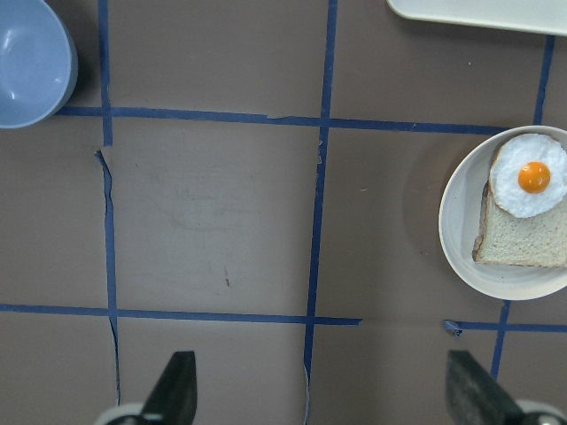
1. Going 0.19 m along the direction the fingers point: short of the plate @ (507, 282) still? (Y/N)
Y
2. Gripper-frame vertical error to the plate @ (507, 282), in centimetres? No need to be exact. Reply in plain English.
The gripper's vertical error to the plate @ (507, 282), expressed in its own frame, is 6 cm down.
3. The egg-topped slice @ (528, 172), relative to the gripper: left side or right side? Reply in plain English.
Relative to my fingers, the egg-topped slice @ (528, 172) is on my right.
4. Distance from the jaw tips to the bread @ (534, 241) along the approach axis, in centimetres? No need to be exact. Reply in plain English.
Moving straight along its axis, the tool tip reaches the level of the bread @ (534, 241) after 31 cm.
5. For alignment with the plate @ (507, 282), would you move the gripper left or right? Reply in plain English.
In this image, the plate @ (507, 282) sits on the gripper's right.
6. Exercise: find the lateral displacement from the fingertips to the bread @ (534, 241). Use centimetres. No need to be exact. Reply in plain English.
The side offset from the fingertips to the bread @ (534, 241) works out to 28 cm to the right.
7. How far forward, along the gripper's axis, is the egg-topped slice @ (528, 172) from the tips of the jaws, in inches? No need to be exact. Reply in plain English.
The approach-axis offset between the TCP and the egg-topped slice @ (528, 172) is 11 in.
